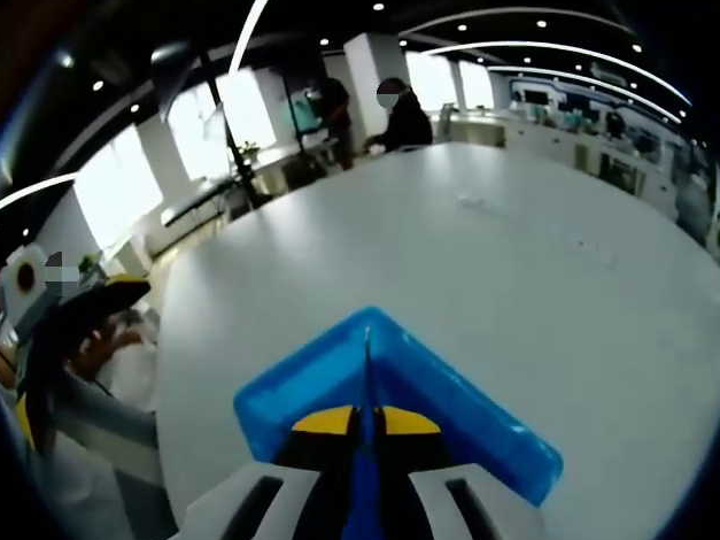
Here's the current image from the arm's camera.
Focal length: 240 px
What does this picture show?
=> It shows a wide-angle view from a gripper over a blue, tray-like object on a white table in a large room.
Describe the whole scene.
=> A gripper with black and yellow tips reaches over a large white table and a blue, tray-like object. Behind the table is a wide indoor room with bright windows, light strips on a dark ceiling and some people in the background. Another device with black and yellow parts is at the left edge.
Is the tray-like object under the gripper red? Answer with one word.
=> No
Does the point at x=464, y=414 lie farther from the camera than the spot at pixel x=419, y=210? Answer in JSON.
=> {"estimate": false}
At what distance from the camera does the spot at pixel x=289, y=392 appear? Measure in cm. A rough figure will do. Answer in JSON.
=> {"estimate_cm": 16}
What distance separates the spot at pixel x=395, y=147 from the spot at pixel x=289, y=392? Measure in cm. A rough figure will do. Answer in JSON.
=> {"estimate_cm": 183}
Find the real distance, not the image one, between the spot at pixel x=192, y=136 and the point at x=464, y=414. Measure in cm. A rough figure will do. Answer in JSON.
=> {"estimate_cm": 430}
